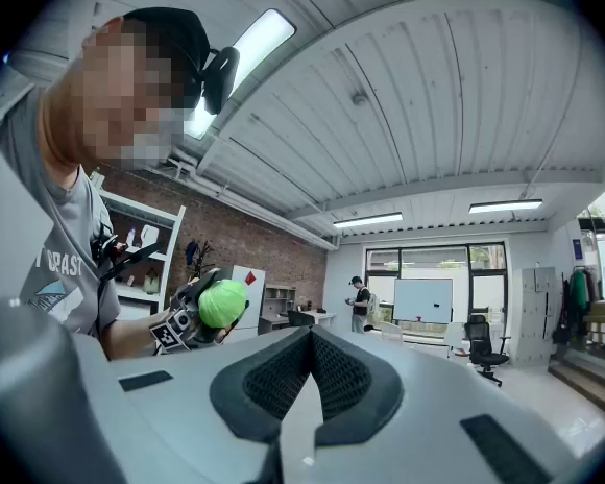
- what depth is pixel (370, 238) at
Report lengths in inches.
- Approximately 160.3 inches.
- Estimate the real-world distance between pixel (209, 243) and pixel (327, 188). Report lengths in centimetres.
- Around 215.2 centimetres, point to point.
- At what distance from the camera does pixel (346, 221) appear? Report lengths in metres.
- I'd estimate 2.861 metres.
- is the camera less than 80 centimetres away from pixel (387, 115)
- No.
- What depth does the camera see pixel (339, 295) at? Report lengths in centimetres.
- 437.8 centimetres.
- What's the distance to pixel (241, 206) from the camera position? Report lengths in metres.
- Depth: 2.614 metres.
